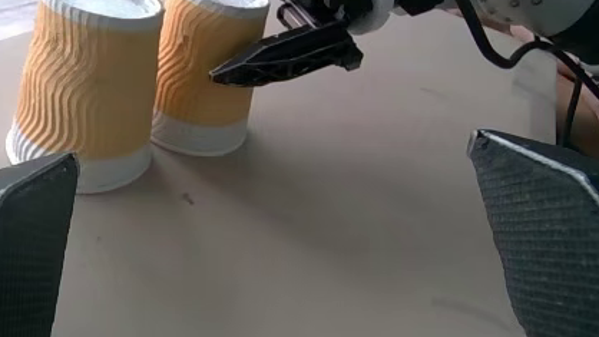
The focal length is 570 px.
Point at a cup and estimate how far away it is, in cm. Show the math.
Location: (88, 89)
Opposite edges: (24, 68), (154, 98)
Size in pixels = sqrt((154 - 24)**2 + (98 - 68)**2) = 133 px
Actual size ~ 5.9 cm
Depth = focal length * actual size / size in pixels = 570 * 5.9 / 133 = 25.3 cm
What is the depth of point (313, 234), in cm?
27.8
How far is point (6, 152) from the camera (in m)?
0.270
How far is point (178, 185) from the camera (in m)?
0.283
